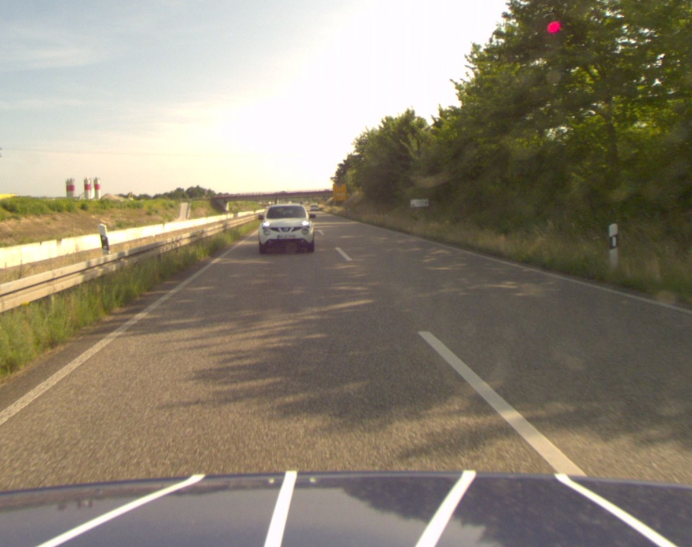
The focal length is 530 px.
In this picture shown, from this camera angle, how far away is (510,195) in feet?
83.6

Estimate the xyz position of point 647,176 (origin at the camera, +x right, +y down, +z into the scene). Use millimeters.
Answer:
(8169, -2731, 15244)

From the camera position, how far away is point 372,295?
9.67 metres

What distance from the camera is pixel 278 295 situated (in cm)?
971

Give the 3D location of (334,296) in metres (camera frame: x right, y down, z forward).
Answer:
(-0.27, 0.39, 9.70)

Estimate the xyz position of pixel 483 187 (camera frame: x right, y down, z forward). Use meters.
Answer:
(7.07, -4.62, 28.44)

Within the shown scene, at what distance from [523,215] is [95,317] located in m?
19.0

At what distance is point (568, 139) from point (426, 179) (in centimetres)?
1606

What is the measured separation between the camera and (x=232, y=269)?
1373 cm

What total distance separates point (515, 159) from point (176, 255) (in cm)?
1796

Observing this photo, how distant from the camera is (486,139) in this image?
80.2 ft

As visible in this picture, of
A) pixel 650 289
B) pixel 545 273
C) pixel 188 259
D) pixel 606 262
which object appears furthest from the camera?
pixel 188 259

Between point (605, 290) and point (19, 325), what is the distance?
931 centimetres

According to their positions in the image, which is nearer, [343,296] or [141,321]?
[141,321]

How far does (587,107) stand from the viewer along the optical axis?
16.9 metres

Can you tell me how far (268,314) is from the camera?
811cm

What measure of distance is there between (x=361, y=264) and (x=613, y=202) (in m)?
8.26

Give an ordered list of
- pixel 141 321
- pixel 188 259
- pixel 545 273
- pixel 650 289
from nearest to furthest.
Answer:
pixel 141 321
pixel 650 289
pixel 545 273
pixel 188 259

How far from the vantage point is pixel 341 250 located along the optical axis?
60.9ft

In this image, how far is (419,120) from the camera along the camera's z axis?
50.6 meters

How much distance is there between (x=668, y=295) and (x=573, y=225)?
9.75 meters

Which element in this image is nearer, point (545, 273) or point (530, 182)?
point (545, 273)
